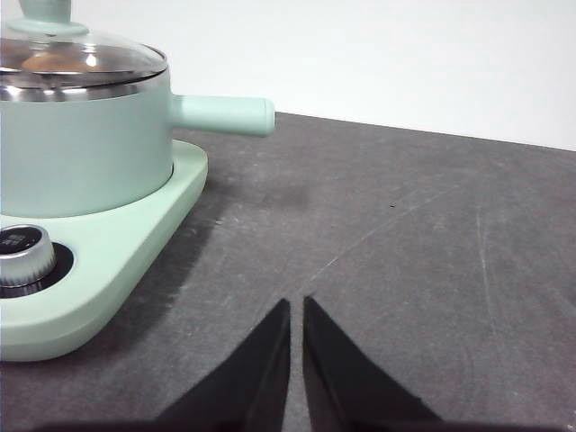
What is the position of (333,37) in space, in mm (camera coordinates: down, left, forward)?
(-285, -61, 654)

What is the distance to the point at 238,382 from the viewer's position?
7.7 cm

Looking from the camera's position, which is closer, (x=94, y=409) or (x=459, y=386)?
(x=94, y=409)

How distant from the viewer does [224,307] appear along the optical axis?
29.9 cm

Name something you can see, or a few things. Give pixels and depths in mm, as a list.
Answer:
- pot (82, 149): 263 mm

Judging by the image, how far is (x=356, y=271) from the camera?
35.1 cm

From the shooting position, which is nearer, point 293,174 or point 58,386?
point 58,386

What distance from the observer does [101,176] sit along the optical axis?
0.28 meters

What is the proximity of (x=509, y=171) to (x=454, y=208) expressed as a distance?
0.571 ft

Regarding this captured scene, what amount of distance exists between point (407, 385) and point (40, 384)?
218 mm

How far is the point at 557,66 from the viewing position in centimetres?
62.5

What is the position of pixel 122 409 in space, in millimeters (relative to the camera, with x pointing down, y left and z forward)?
(108, 95, 225)

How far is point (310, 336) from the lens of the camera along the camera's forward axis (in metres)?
0.10

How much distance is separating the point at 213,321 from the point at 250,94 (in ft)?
1.69

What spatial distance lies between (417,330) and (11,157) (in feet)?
0.97

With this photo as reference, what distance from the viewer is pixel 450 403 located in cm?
24.9

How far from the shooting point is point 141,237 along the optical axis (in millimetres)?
270

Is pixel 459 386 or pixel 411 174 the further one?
pixel 411 174
